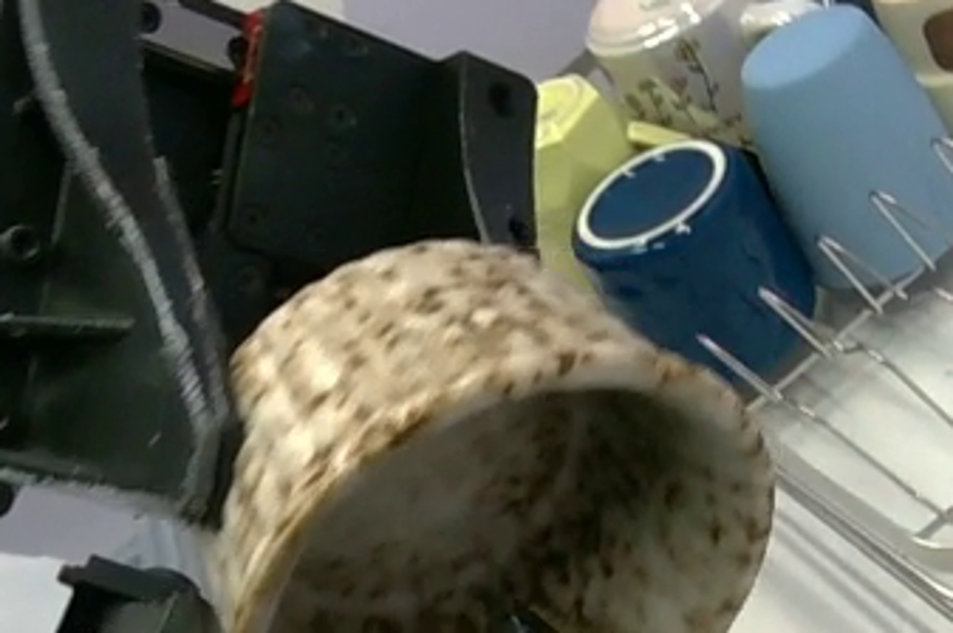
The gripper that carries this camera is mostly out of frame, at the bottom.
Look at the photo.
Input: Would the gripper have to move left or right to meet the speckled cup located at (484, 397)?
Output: Easy: right.
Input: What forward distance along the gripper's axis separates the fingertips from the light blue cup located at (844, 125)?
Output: Roughly 32 cm.
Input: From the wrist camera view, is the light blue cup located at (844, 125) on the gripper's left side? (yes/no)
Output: No
